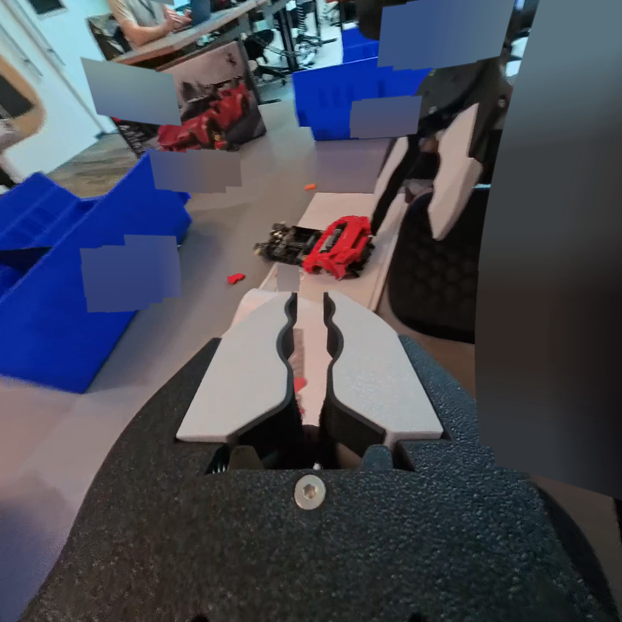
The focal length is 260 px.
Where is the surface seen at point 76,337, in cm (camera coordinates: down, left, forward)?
(2.5, 21.9, 24.4)

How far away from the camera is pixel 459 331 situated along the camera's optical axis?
7.63 inches

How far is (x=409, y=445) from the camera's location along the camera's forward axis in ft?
0.20

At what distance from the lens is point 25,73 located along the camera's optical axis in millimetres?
3136

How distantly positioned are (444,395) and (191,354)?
241mm

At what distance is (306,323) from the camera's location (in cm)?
23.4

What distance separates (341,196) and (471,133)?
0.19 meters

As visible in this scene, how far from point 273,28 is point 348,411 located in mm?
4634

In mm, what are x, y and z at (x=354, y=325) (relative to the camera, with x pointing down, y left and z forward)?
(6, -17, 100)

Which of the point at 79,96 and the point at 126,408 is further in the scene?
the point at 79,96

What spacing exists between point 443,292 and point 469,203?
0.11 m

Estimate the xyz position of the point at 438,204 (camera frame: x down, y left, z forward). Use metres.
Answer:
(-0.079, -0.094, 0.193)

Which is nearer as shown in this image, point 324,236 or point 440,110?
point 440,110

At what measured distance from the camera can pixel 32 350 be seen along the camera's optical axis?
0.21 meters

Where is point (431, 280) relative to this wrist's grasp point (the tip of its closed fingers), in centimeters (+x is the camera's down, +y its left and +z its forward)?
(-1.7, -10.1, 7.4)

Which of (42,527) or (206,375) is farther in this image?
(42,527)

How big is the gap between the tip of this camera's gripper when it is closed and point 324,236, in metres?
0.15

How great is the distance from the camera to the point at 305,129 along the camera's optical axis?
52.4 centimetres

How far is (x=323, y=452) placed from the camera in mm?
176

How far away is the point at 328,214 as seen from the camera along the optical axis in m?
0.34

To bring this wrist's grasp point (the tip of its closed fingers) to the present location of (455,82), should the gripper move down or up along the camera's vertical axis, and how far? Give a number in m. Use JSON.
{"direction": "up", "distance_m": 0.163}

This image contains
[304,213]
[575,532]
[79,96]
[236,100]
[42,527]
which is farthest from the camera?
[79,96]

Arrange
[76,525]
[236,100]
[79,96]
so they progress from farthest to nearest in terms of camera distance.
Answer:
[79,96] → [236,100] → [76,525]

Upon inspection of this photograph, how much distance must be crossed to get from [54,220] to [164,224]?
194 mm

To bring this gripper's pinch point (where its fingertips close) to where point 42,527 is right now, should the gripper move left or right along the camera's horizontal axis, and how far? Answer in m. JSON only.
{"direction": "left", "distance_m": 0.197}

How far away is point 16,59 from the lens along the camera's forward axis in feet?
10.07

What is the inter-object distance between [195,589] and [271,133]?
666 millimetres
